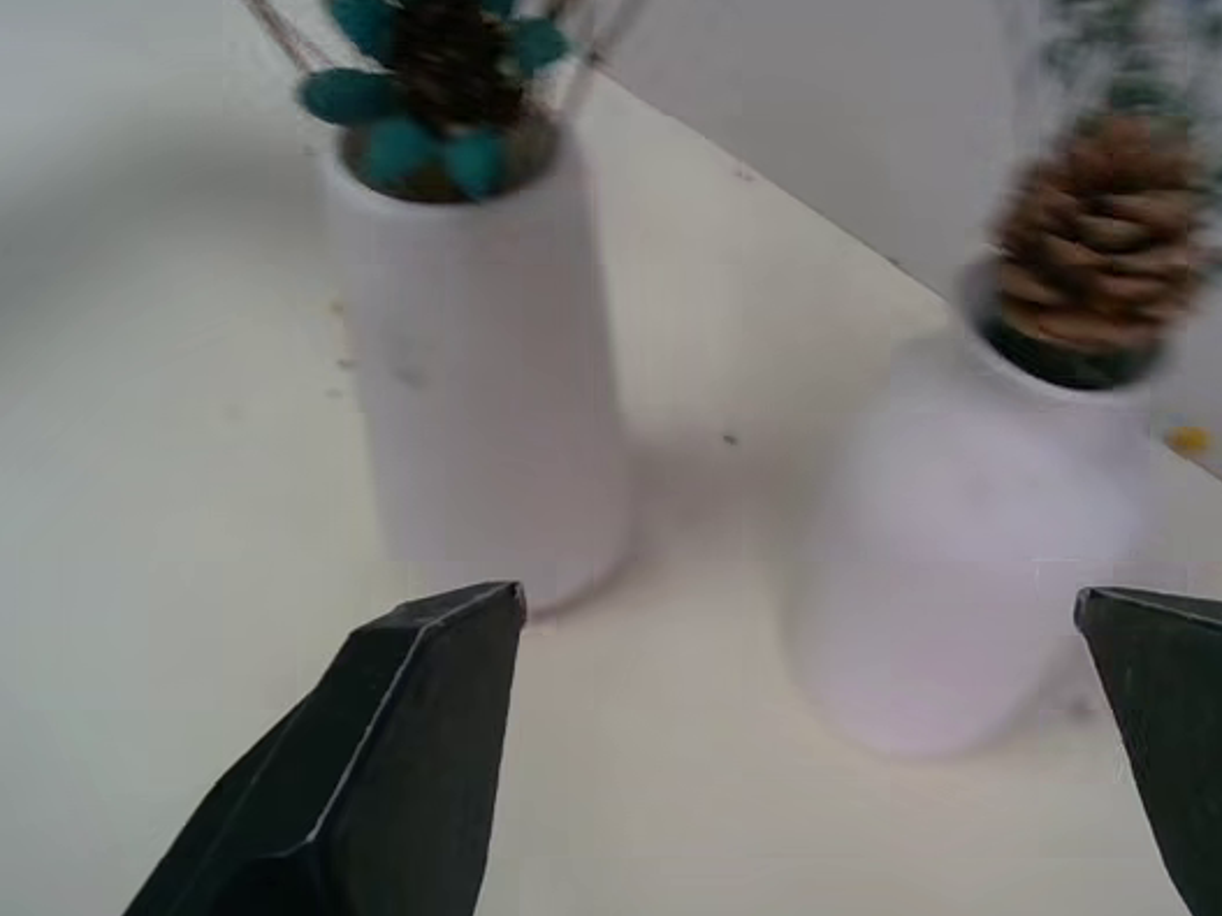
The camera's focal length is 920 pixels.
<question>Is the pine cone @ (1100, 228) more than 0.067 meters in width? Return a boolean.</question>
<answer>False</answer>
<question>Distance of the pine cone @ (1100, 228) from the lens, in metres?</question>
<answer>That's 0.164 meters.</answer>
